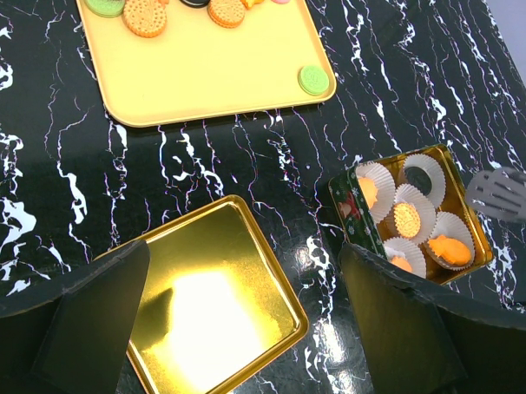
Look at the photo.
- What's the distance from the claw tips to the black cookie at pixel (415, 174)?
- Roughly 39.8 centimetres.
- How far ahead of the fingertips is the tray at pixel (202, 69), measured along the gripper's pointing direction?
- Roughly 31.7 centimetres.
- Relative to the gripper, how far over to the left or right is the orange cookie at pixel (145, 16)?
- Left 12.3 centimetres.
- After going 20 centimetres forward, am I still short of the orange cookie at pixel (145, 16)?
- Yep.
- The gripper must shift which way to line up with the tray at pixel (202, 69), left or right?
- Left.
